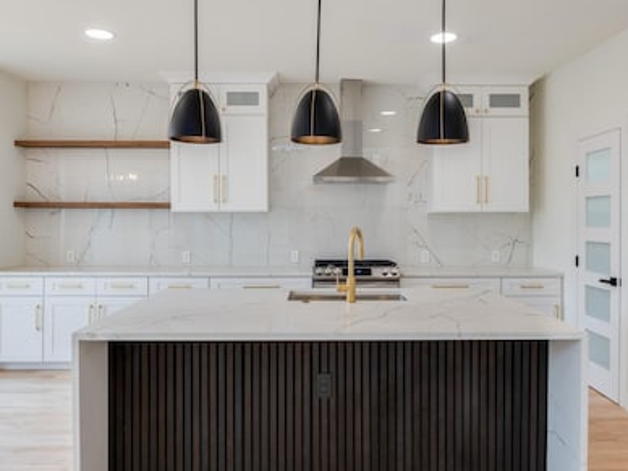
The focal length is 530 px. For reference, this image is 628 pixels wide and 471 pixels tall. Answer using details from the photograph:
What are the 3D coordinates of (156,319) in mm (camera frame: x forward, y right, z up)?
(2265, -675, -360)

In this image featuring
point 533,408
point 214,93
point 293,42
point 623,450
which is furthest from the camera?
point 214,93

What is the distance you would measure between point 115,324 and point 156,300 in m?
0.62

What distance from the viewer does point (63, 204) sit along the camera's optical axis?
4.82 m

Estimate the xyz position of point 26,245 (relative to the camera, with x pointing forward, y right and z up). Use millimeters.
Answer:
(5073, -2743, -92)

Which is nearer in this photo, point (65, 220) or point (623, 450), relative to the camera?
point (623, 450)

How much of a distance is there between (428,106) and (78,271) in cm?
342

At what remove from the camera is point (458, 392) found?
2.40 meters

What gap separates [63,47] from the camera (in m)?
4.03

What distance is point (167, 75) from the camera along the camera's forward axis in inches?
183

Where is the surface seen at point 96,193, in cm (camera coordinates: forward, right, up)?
(506, -208, 40)

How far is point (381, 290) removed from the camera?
3414 mm

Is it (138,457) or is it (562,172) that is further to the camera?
(562,172)

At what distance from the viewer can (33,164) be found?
199 inches

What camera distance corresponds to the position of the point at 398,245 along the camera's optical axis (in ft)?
16.7

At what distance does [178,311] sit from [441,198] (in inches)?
118

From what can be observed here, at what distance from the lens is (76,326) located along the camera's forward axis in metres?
4.57

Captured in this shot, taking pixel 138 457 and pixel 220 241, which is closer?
pixel 138 457

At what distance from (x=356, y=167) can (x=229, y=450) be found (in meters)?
2.85

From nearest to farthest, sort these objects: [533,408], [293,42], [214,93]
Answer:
[533,408] < [293,42] < [214,93]

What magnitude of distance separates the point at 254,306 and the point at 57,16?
2.38 metres

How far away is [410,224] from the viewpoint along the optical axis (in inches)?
200

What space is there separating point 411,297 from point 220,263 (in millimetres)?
2494
